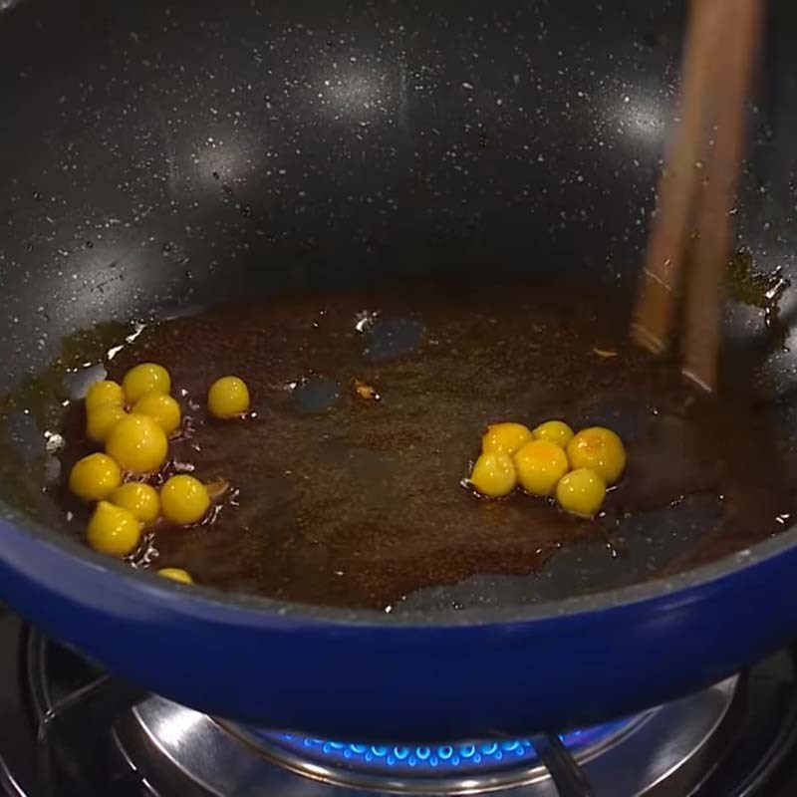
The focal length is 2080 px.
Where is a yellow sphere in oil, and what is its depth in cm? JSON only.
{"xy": [137, 444], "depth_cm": 67.6}
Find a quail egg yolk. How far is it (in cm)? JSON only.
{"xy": [598, 453], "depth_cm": 67.4}
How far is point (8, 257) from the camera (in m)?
0.69
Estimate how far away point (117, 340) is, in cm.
71.9
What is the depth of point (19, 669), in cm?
59.9
